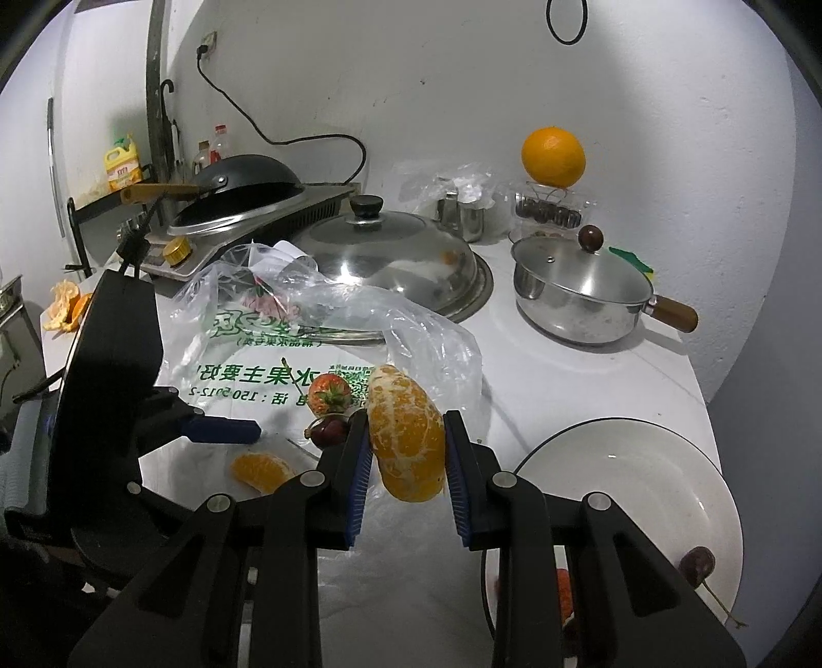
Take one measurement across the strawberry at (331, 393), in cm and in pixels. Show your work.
True size ≈ 3.1 cm
Opposite edges: (307, 397), (351, 390)
Apparent size = √((351 − 307)² + (397 − 390)²) = 45 px
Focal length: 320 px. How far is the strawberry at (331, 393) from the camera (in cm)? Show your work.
Depth = focal length × true size ÷ apparent size = 320 × 3.1 ÷ 45 = 22.0 cm
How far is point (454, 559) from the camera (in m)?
0.14
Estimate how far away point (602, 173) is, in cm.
42.5
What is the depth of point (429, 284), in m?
0.34
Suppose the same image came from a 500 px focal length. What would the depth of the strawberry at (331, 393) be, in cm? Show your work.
Depth = focal length × true size ÷ apparent size = 500 × 3.1 ÷ 45 = 34.4 cm
